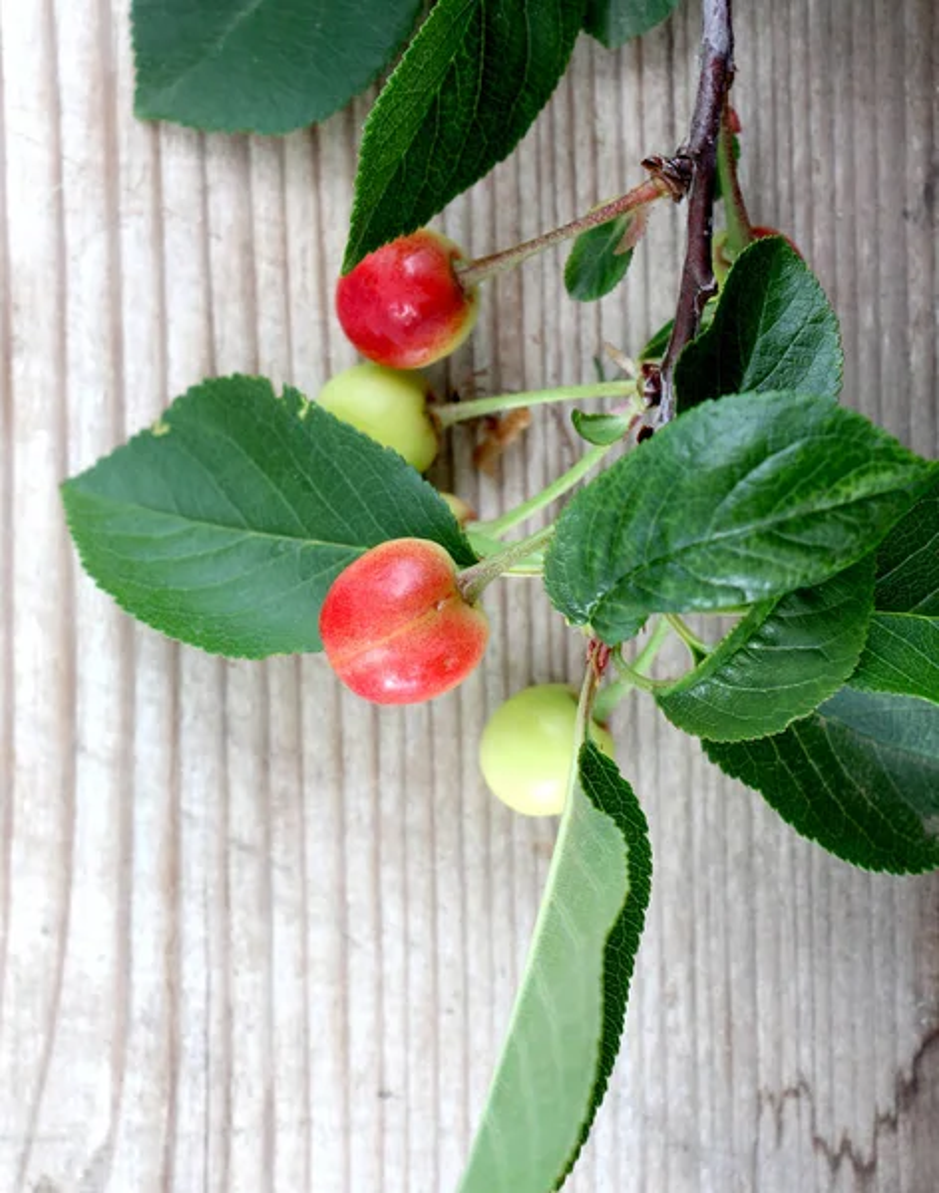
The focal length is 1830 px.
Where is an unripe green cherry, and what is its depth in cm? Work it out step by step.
Location: (534, 748)
Edges: (514, 808), (558, 684)
Apparent size = sqrt((558 - 514)^2 + (808 - 684)^2) = 132 px
True size: about 1.9 cm
Distance = focal length * true size / apparent size = 1830 * 1.9 / 132 = 26.3 cm
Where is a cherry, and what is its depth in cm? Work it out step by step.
Location: (402, 625)
Edges: (367, 551), (436, 694)
Apparent size = sqrt((436 - 367)^2 + (694 - 551)^2) = 159 px
True size: about 1.9 cm
Distance = focal length * true size / apparent size = 1830 * 1.9 / 159 = 21.9 cm
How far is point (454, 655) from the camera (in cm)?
22.2
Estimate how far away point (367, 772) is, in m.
0.269
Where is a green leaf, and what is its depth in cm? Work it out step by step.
Location: (567, 989)
Edges: (520, 1192), (615, 766)
Apparent size = sqrt((615 - 520)^2 + (1192 - 766)^2) = 436 px
True size: about 4.9 cm
Distance = focal length * true size / apparent size = 1830 * 4.9 / 436 = 20.6 cm
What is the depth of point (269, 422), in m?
0.243
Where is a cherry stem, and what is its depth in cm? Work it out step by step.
Location: (562, 233)
Edges: (460, 279), (667, 185)
Apparent size = sqrt((667 - 460)^2 + (279 - 185)^2) = 227 px
True size: about 3.1 cm
Distance = focal length * true size / apparent size = 1830 * 3.1 / 227 = 25.0 cm
